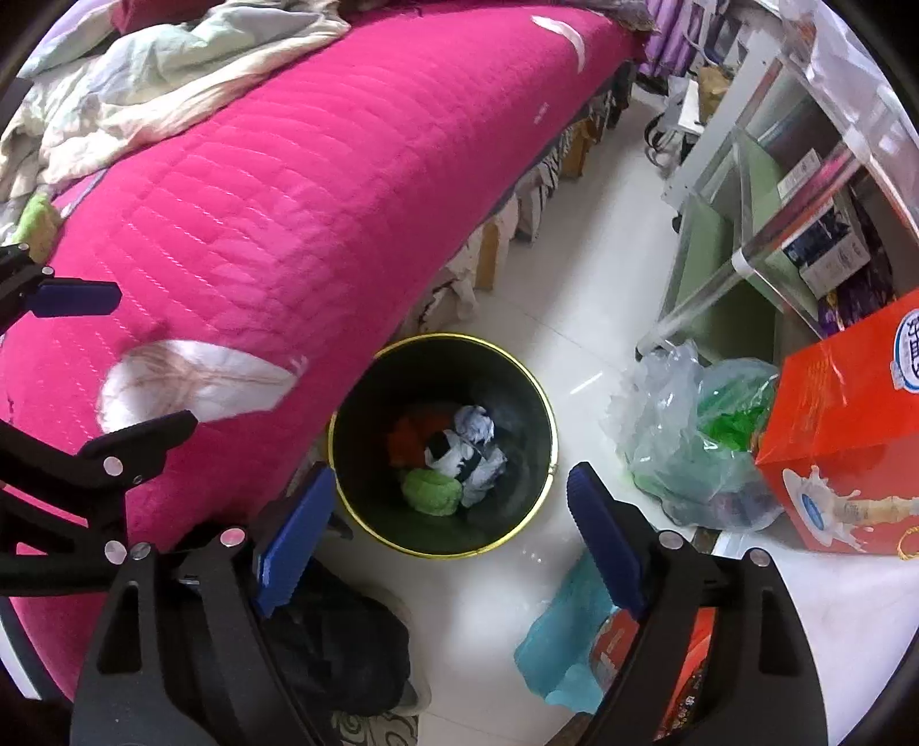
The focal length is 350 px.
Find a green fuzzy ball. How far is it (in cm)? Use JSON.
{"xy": [432, 492], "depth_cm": 50.1}
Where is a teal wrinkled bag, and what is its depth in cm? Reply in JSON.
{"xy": [569, 643], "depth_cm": 39.7}
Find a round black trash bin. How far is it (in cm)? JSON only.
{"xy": [535, 402], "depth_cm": 38.8}
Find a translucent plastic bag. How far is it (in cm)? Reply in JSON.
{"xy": [690, 436], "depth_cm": 36.4}
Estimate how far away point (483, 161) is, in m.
0.275
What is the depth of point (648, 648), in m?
0.040
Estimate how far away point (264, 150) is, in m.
0.167
